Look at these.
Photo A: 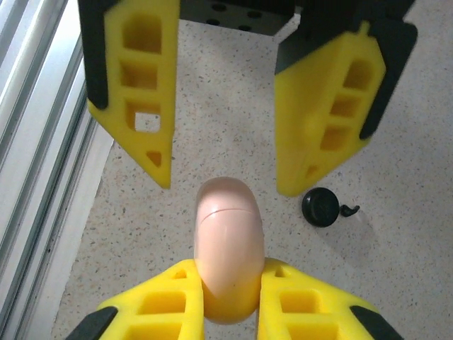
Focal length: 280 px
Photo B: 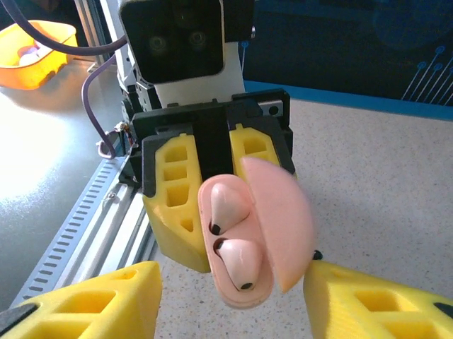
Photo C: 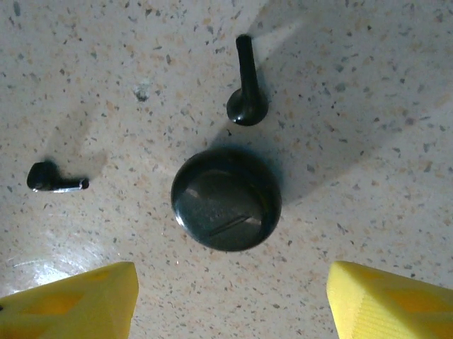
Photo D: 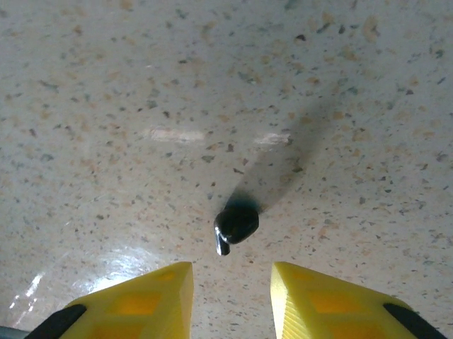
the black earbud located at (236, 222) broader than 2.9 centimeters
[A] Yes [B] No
B
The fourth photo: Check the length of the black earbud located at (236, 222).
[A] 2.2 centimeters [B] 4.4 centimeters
A
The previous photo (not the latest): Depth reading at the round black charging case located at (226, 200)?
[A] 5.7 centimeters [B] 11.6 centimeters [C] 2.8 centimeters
B
